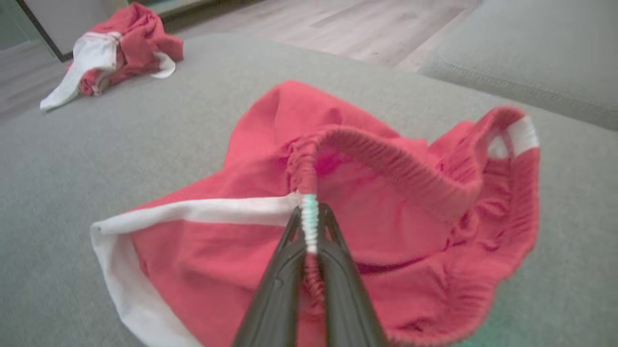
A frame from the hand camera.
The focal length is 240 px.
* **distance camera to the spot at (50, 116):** 0.298 m
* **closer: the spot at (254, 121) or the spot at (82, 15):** the spot at (254, 121)
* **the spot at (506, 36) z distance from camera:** 0.396 m
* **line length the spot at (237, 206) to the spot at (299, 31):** 1.722 m
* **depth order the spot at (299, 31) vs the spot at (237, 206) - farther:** the spot at (299, 31)
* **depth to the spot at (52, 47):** 1.386 m
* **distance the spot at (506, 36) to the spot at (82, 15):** 2.262 m
